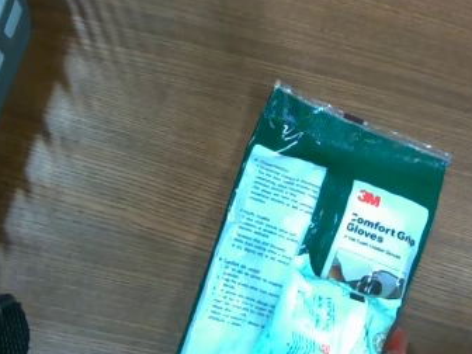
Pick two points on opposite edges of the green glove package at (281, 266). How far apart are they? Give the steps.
Physical size ≈ 12.5 cm
Opposite edges: (217, 244), (399, 307)
Size in the image = √((399 - 217)² + (307 - 244)²) = 193 px
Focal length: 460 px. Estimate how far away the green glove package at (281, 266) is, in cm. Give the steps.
Depth = focal length · physical size / size in the image = 460 · 12.5 / 193 = 29.8 cm
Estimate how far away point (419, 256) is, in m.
0.311
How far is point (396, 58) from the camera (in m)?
0.338
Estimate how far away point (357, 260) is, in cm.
29.8
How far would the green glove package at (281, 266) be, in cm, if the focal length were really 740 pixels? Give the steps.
Depth = focal length · physical size / size in the image = 740 · 12.5 / 193 = 47.9 cm
